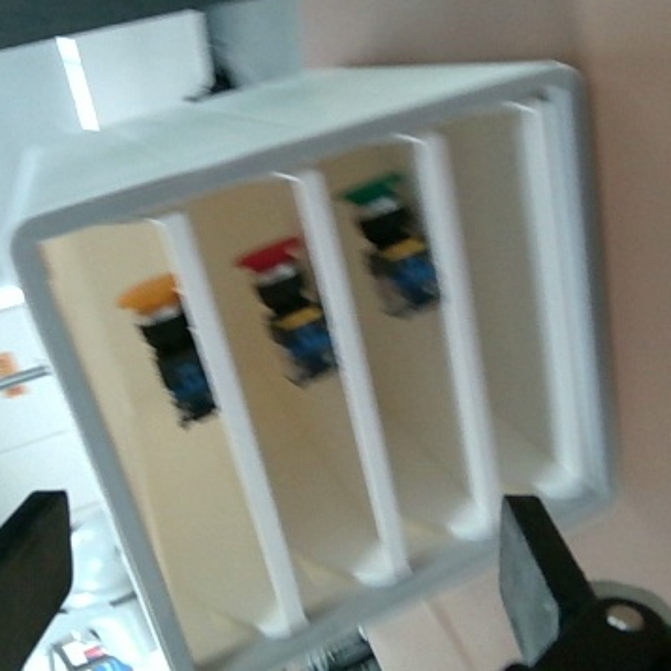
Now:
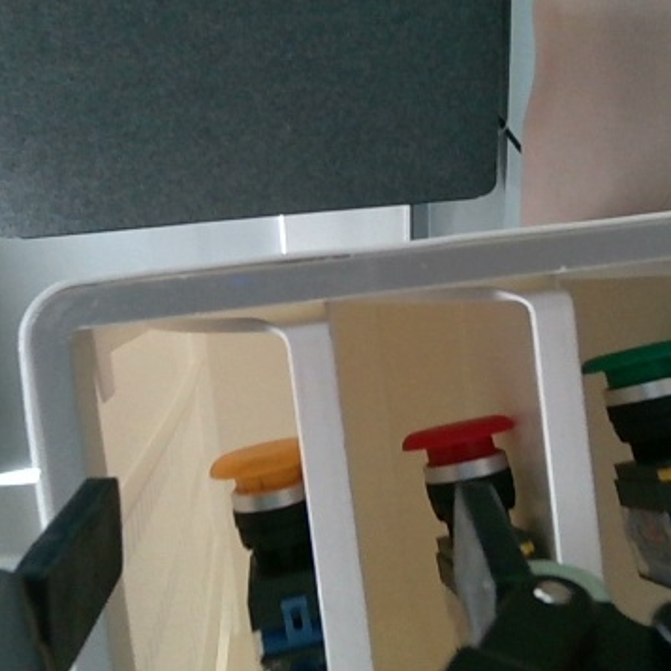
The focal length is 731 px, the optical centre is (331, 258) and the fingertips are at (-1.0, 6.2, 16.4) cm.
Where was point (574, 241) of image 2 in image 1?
[313, 141]
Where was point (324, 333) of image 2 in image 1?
[181, 216]
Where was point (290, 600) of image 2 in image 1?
[183, 366]
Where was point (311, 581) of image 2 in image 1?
[193, 353]
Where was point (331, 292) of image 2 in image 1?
[181, 193]
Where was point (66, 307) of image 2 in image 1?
[25, 231]
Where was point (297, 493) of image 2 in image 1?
[177, 308]
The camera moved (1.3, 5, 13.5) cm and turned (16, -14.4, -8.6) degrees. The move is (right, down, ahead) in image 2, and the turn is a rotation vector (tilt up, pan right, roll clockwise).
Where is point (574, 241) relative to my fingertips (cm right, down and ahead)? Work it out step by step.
In image 1: (313, 141)
Lens distortion: small
With the camera's turn undone = (313, 141) rotated by (-16, 14.4, 8.6) degrees = (502, 359)
Disparity in y = 359 − 241 = 118 px
Pixels from centre = 359 − 258 = 101 px
Depth = (focal length × move down − pixels from centre × move ahead) ÷ disparity = (731 × 5 − 101 × 13.5) ÷ 118 = (3655 − 1363.5) ÷ 118 = 2291.5 ÷ 118 = 19.4 cm
Right of the camera = (x − centre x) × depth ÷ focal length = (574 − 331) × 19.4 ÷ 731 = 6.4 cm
Down from the camera = (y − centre y) × depth ÷ focal length = (241 − 258) × 19.4 ÷ 731 = -0.5 cm
Offset = (right, down, depth) − fingertips = (6.4, -0.5, 19.4) − (-1.0, 6.2, 16.4) = (7.4, -6.7, 3.0) cm
Would the fingertips close on that exact spot? no
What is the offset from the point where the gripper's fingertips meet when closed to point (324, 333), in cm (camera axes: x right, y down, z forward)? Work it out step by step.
In image 1: (181, 216)
Lens distortion: small
With the camera's turn undone = (181, 216) rotated by (-16, 14.4, 8.6) degrees = (359, 414)
Disparity in y = 414 − 333 = 81 px
Pixels from centre = 414 − 258 = 156 px
Depth = (focal length × move down − pixels from centre × move ahead) ÷ disparity = (731 × 5 − 156 × 13.5) ÷ 81 = (3655 − 2106) ÷ 81 = 1549 ÷ 81 = 19.1 cm
Right of the camera = (x − centre x) × depth ÷ focal length = (324 − 331) × 19.1 ÷ 731 = -0.2 cm
Down from the camera = (y − centre y) × depth ÷ focal length = (333 − 258) × 19.1 ÷ 731 = 2.0 cm
Offset = (right, down, depth) − fingertips = (-0.2, 2.0, 19.1) − (-1.0, 6.2, 16.4) = (0.8, -4.2, 2.7) cm
Would the fingertips close on that exact spot? no
